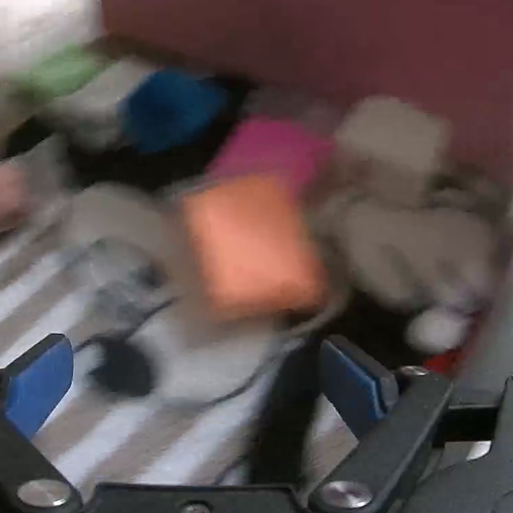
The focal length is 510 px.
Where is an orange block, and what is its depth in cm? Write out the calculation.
Position in the image: (259, 262)
Opposite edges: (199, 265), (308, 233)
Size in pixels = √((308 - 199)² + (265 - 233)²) = 114 px
True size ≈ 4.1 cm
Depth = focal length · true size / size in pixels = 510 · 4.1 / 114 = 18.3 cm
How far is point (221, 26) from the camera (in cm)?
26.0
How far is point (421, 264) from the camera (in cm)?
19.1
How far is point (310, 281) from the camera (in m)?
0.17
